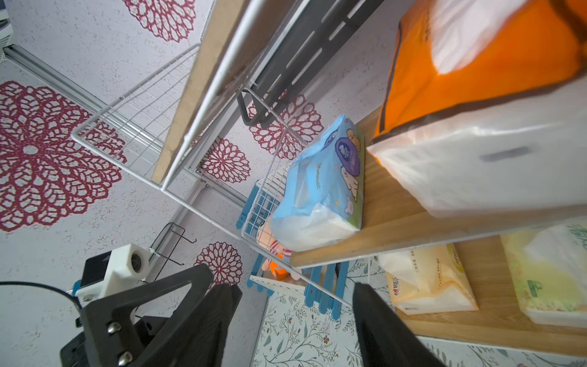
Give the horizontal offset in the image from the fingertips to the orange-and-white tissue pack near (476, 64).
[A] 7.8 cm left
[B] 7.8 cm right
B
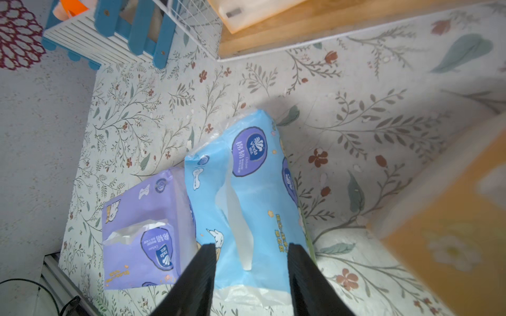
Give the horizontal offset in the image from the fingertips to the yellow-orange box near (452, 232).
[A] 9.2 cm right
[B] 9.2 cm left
A
